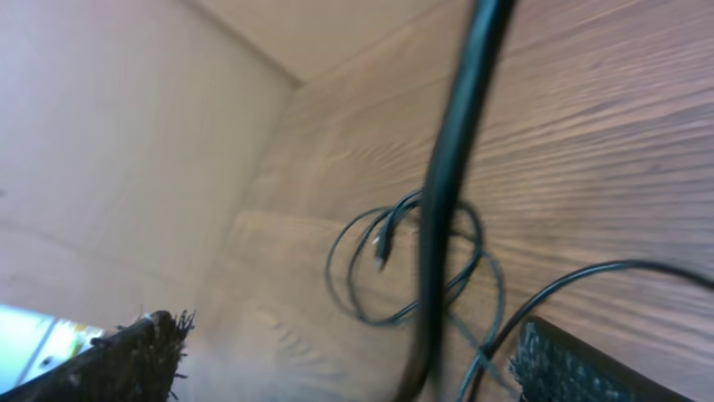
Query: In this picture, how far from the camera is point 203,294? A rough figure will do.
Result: Around 850 mm.
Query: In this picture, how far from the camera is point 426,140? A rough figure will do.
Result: Around 436 mm.
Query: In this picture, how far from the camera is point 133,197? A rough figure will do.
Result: Around 827 mm.
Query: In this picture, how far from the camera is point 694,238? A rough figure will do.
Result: Around 200 mm.
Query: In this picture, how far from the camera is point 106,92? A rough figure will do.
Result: Around 793 mm.
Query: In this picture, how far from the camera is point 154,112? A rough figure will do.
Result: Around 846 mm.
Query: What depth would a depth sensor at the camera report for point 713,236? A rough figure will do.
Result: 195 mm from the camera.
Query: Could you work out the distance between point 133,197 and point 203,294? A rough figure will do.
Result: ~276 mm
